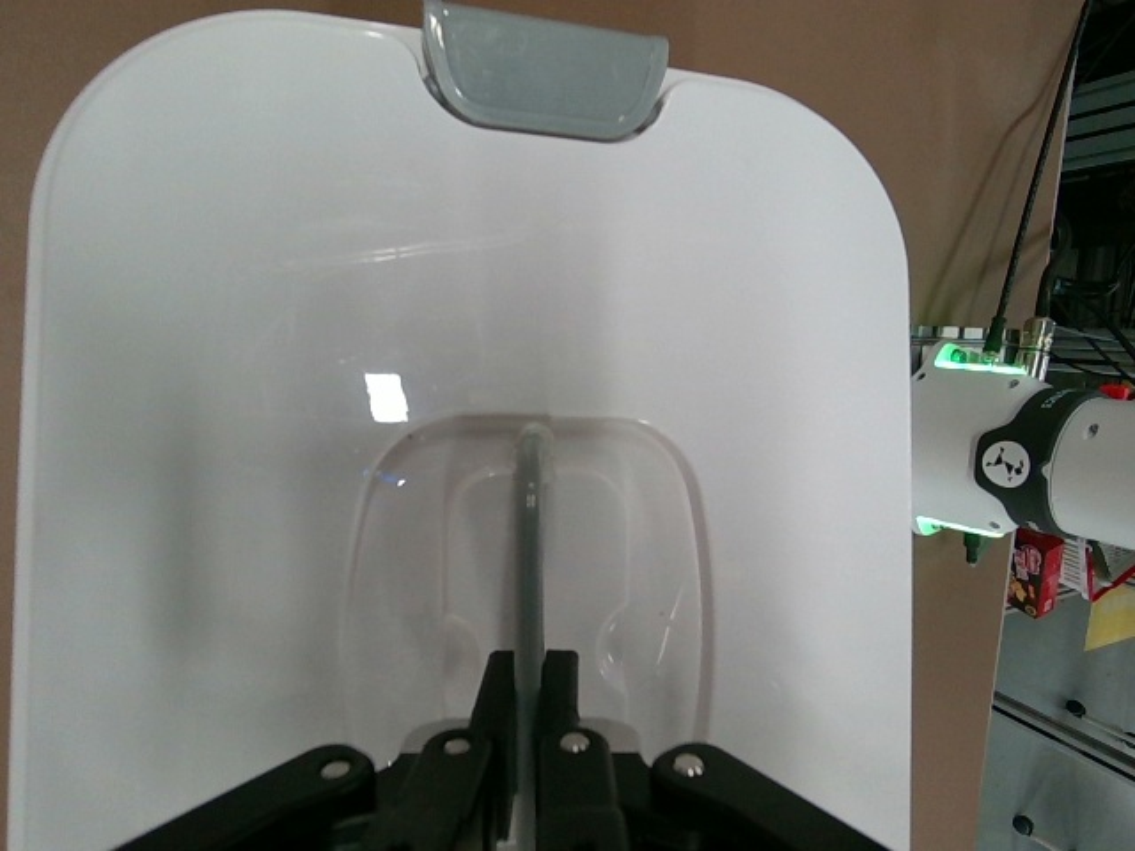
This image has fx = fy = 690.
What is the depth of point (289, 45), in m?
0.162
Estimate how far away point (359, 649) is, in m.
0.195
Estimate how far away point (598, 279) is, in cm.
20.5
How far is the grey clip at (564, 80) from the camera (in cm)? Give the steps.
True size ≈ 6.2 cm
Edges: (426, 57), (657, 96)
Apparent size = √((657 − 426)² + (96 − 57)²) = 234 px
Depth = focal length × true size / apparent size = 690 × 6.2 / 234 = 18.3 cm
